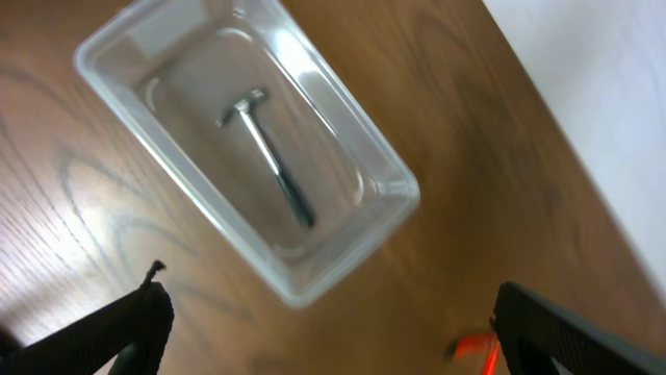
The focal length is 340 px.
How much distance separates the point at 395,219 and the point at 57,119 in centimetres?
39.2

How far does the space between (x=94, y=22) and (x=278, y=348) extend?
1.468ft

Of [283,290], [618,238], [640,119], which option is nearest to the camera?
[283,290]

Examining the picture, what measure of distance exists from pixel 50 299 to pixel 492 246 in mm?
571

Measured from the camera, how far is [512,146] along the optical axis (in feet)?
1.67

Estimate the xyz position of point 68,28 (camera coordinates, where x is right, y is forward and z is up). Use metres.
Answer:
(-0.295, 0.377, 0.177)

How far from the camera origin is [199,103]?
1.341ft

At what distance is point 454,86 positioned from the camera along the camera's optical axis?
0.49 m

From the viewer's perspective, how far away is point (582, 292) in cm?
54.0

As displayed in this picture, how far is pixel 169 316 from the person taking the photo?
0.09m

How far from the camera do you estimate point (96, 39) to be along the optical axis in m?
0.30

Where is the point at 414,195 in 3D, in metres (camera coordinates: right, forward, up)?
(0.091, 0.364, -0.010)

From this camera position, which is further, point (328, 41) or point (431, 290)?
point (431, 290)

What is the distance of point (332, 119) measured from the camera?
434 millimetres

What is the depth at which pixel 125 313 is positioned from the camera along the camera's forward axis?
0.07 m

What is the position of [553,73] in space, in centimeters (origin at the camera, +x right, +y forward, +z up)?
(31.7, 47.6, 16.0)

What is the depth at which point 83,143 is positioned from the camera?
38.1 centimetres

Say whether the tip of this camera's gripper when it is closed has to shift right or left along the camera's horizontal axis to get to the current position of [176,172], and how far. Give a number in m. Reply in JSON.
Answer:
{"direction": "left", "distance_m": 0.144}

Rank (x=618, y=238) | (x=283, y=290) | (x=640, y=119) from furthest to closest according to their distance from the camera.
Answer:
(x=618, y=238), (x=640, y=119), (x=283, y=290)

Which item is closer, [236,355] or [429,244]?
[236,355]

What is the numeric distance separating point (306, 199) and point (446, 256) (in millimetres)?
221

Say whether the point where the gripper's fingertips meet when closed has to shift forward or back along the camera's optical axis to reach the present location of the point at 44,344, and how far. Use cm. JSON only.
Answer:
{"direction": "back", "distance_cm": 3.5}

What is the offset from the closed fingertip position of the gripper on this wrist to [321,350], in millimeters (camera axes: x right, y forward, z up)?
(-12, 348, -182)

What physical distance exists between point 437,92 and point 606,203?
346mm

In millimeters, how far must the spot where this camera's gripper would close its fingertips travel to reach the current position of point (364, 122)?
279

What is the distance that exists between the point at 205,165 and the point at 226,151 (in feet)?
0.10

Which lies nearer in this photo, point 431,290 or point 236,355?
point 236,355
